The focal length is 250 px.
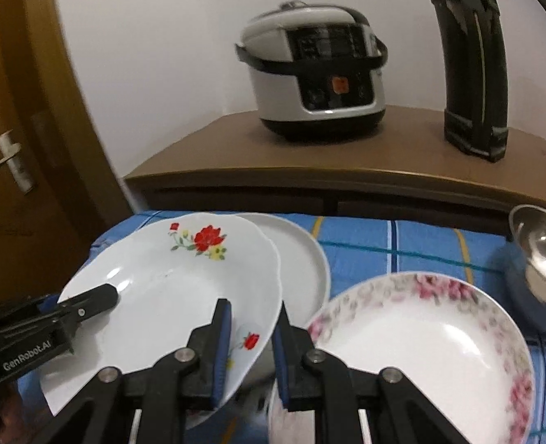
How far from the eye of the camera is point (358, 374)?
0.067 metres

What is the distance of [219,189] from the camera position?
1.188ft

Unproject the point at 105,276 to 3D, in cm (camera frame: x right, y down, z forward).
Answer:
(-13.6, 4.3, 17.0)

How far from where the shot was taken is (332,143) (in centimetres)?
33.9

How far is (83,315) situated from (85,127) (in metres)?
0.354

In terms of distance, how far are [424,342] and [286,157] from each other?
0.263 meters

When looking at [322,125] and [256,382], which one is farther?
[322,125]

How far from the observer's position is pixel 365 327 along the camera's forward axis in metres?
0.158

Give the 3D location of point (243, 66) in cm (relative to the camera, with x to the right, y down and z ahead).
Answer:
(-6.9, -43.2, 60.2)

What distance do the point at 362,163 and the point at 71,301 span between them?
30.7cm

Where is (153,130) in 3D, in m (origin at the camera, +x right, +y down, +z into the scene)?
(-0.249, -0.202, 0.473)

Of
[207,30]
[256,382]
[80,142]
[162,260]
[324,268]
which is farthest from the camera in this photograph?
[207,30]

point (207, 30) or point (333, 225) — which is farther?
point (207, 30)

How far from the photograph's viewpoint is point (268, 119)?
358mm

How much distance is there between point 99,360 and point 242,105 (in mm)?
709

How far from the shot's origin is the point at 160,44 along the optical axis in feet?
1.424

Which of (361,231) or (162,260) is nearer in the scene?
(162,260)

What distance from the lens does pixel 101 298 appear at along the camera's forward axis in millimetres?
144

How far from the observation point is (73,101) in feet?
0.933

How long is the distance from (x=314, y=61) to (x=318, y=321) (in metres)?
0.288

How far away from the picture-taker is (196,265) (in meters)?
0.179

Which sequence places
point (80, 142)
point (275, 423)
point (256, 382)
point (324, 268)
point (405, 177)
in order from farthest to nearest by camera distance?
point (80, 142) → point (405, 177) → point (324, 268) → point (256, 382) → point (275, 423)

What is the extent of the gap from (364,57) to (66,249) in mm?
715
